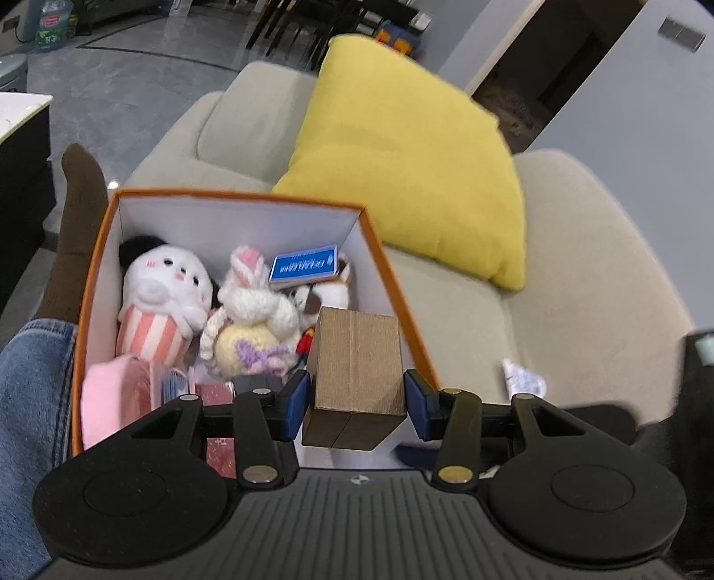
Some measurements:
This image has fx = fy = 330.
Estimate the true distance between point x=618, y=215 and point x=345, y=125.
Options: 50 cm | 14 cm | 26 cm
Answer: 50 cm
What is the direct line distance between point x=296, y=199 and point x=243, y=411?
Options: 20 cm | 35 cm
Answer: 20 cm
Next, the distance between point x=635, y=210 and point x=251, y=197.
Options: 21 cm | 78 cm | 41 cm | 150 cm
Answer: 78 cm
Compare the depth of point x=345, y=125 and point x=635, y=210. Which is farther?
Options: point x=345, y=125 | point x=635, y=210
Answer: point x=635, y=210
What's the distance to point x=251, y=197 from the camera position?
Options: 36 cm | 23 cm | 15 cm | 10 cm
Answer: 23 cm
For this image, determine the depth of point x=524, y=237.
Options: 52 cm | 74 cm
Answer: 52 cm
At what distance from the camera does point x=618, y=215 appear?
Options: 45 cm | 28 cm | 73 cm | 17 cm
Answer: 45 cm
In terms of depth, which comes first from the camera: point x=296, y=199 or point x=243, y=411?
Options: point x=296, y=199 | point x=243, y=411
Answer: point x=243, y=411
